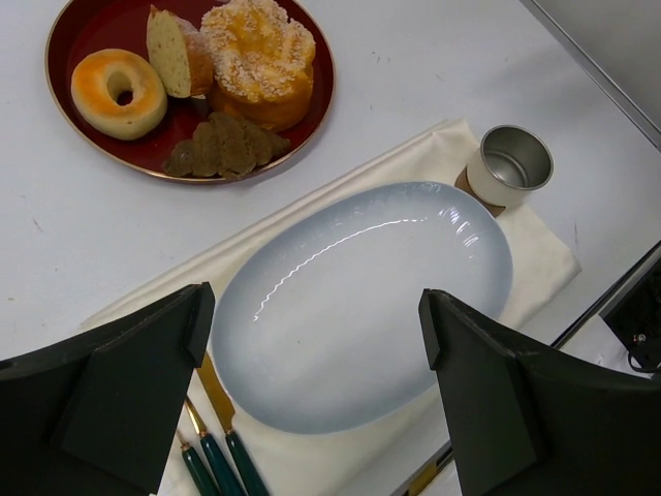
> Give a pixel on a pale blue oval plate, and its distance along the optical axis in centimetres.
x=362, y=300, 40 cm
